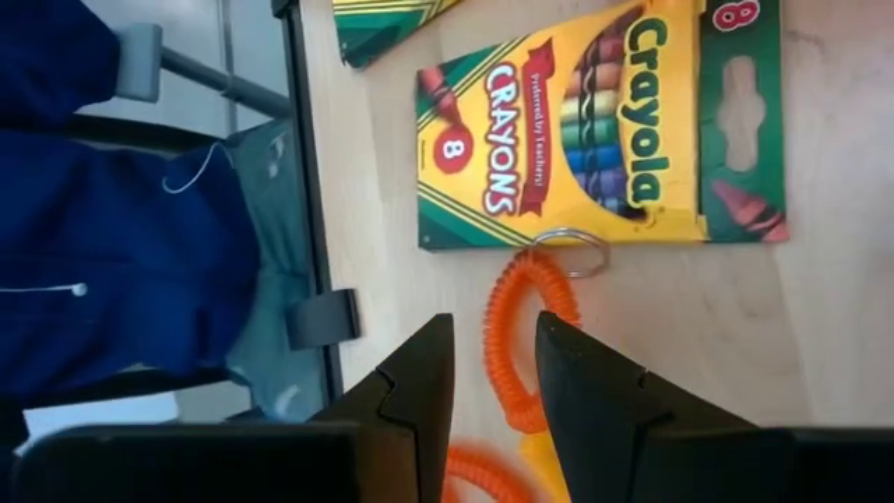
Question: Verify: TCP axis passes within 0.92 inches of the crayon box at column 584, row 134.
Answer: No

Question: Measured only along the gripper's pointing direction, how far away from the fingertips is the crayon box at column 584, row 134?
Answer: About 1.7 inches

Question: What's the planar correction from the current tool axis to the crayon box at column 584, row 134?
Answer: Right by 1.2 inches, up by 1.6 inches

